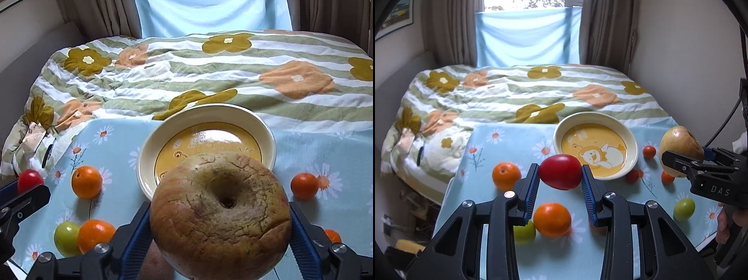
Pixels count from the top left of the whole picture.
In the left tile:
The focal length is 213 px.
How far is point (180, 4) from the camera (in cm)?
124.9
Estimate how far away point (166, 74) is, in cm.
90.5
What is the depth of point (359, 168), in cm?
26.9
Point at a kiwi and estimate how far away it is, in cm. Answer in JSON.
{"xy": [153, 274], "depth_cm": 19.1}
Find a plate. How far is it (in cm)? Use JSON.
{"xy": [149, 157], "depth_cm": 31.9}
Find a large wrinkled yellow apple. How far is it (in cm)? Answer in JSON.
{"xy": [220, 222], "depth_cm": 7.8}
